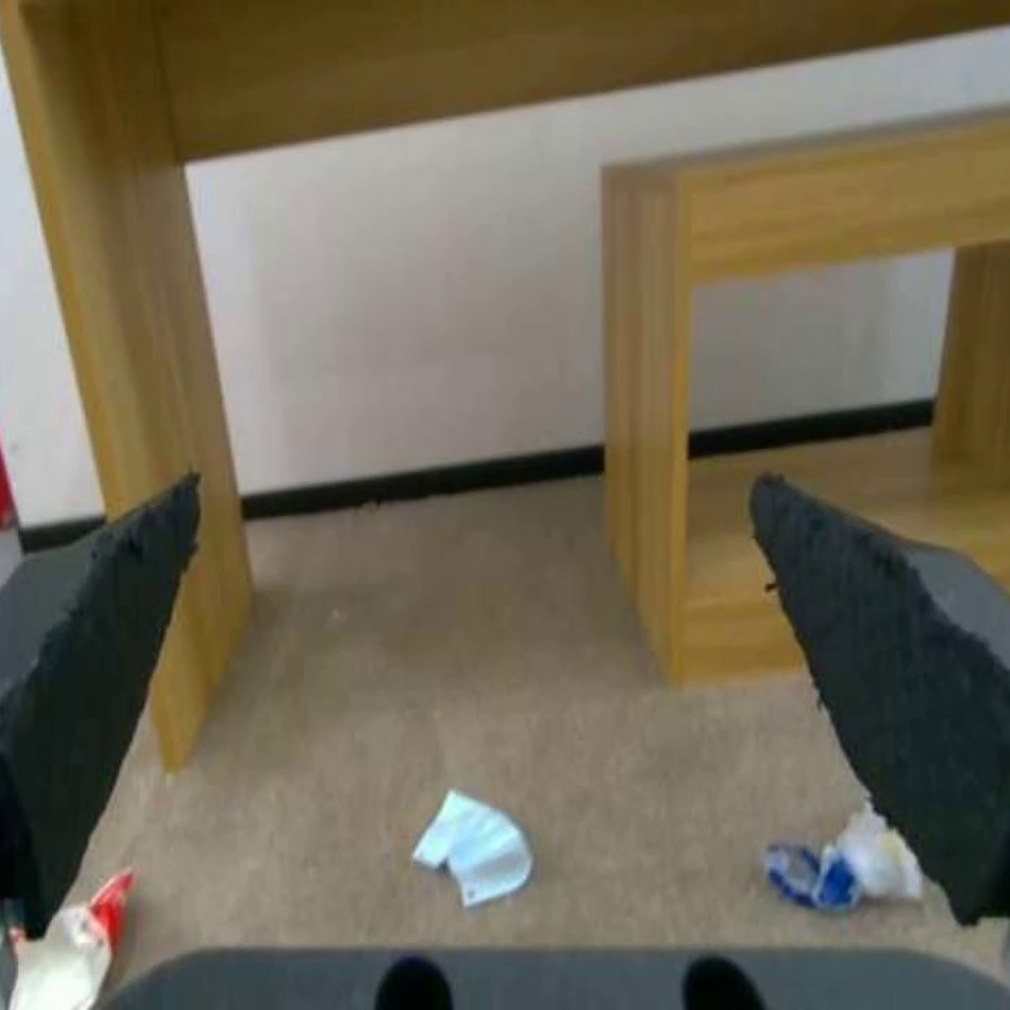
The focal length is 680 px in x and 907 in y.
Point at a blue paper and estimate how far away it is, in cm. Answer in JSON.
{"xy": [474, 849], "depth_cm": 68.6}
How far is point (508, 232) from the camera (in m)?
1.308
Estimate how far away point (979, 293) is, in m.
1.019
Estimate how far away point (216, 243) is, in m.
1.328
